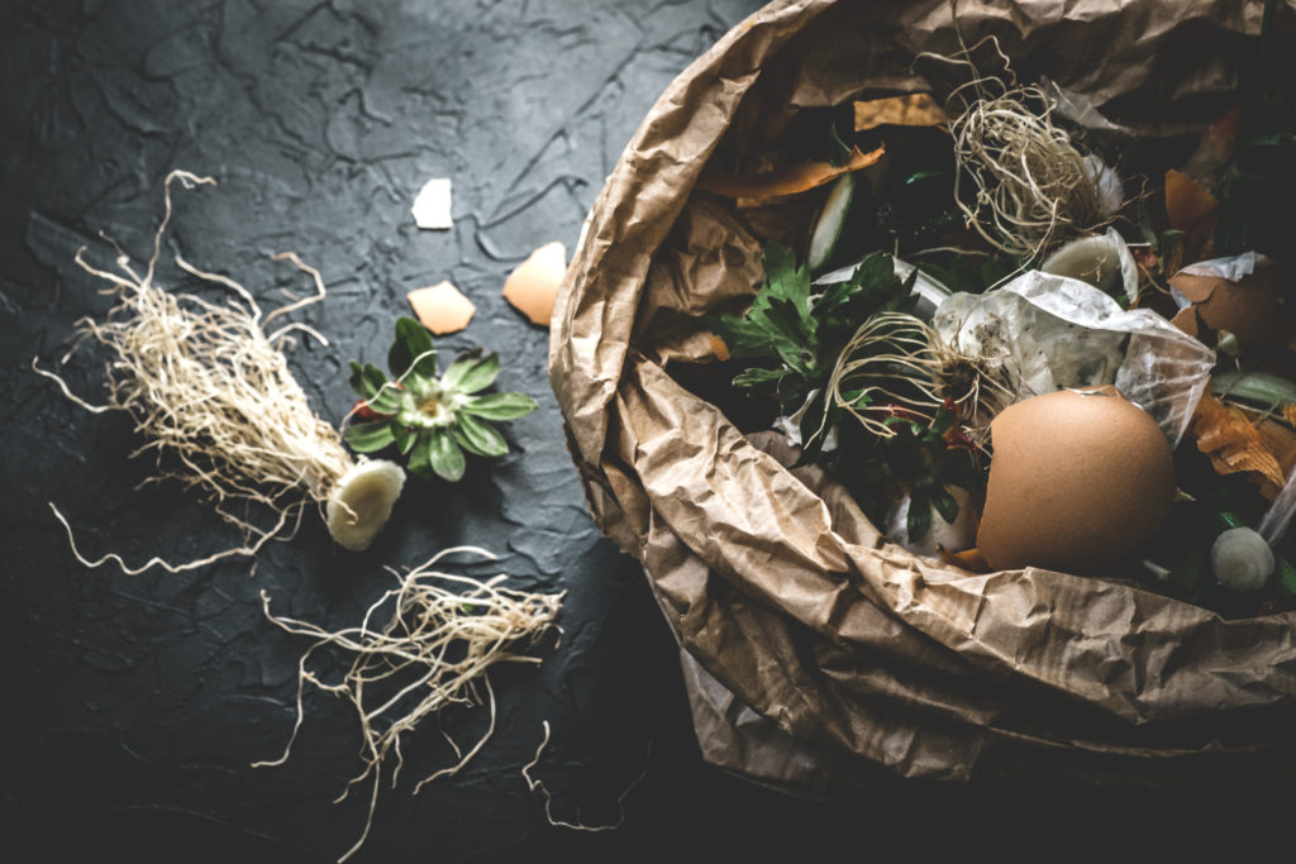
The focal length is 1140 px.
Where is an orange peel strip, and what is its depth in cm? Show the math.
Position in the image: (786, 178)
Edge pixels: (699, 187), (881, 157)
Apparent span = √((881 − 699)² + (187 − 157)²) = 184 px
Actual span ≈ 4.5 cm
Distance from the camera = focal length × actual span ÷ apparent span = 1140 × 4.5 ÷ 184 = 27.9 cm
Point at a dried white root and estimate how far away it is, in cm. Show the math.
Position in the image: (227, 404)
Edge pixels: (84, 249), (356, 548)
Apparent span = √((356 − 84)² + (548 − 249)²) = 404 px
Actual span ≈ 11.7 cm
Distance from the camera = focal length × actual span ÷ apparent span = 1140 × 11.7 ÷ 404 = 33.0 cm
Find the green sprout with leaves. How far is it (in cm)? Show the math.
Position in the image: (432, 406)
Edge pixels: (352, 387), (534, 410)
Apparent span = √((534 − 352)² + (410 − 387)²) = 183 px
Actual span ≈ 5.2 cm
Distance from the camera = focal length × actual span ÷ apparent span = 1140 × 5.2 ÷ 183 = 32.4 cm
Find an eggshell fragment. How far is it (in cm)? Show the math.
Position in the image: (1073, 481)
Edge pixels: (982, 550), (1153, 421)
Apparent span = √((1153 − 982)² + (550 − 421)²) = 214 px
Actual span ≈ 4.6 cm
Distance from the camera = focal length × actual span ÷ apparent span = 1140 × 4.6 ÷ 214 = 24.5 cm
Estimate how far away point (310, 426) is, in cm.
32.6
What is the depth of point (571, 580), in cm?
32.0
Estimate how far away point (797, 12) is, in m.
0.26
